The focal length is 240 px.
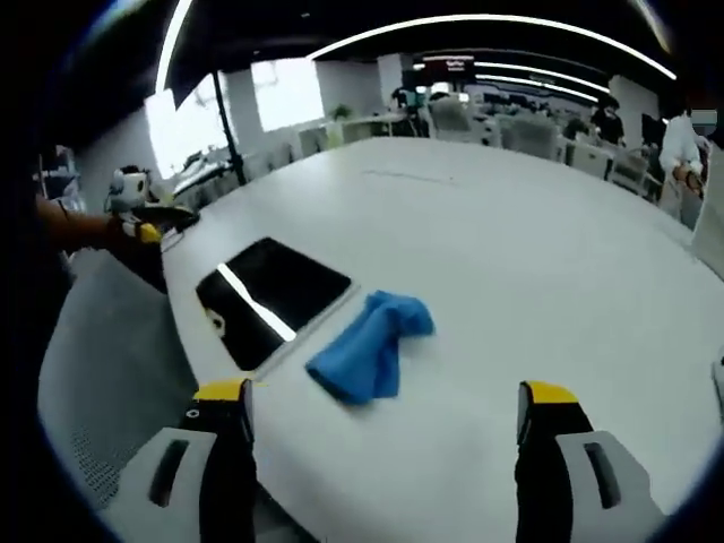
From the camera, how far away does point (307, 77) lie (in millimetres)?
3375

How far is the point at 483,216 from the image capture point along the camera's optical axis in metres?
0.364

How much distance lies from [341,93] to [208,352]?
5.557 meters

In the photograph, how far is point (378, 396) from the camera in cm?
16.8

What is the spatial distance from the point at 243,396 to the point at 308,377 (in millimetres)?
107

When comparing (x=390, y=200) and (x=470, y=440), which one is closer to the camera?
(x=470, y=440)

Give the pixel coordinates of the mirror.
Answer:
[272,296]

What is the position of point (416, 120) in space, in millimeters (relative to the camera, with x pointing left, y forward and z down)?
(-723, 3441, -2685)

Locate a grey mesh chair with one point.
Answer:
(102,362)

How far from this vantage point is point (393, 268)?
286mm

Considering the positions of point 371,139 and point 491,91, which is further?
point 491,91

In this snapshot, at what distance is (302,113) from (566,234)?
5003mm

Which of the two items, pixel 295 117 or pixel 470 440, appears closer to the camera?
pixel 470 440

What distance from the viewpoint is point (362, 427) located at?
151mm

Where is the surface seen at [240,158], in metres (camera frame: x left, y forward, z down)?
(0.656, 0.932, -0.575)

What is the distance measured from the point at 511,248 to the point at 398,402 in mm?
253

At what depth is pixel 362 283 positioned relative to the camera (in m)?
0.272

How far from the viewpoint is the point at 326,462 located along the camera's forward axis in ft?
0.426

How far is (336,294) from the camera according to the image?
25.6cm

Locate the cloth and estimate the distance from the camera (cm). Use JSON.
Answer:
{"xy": [368, 345], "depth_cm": 17.6}
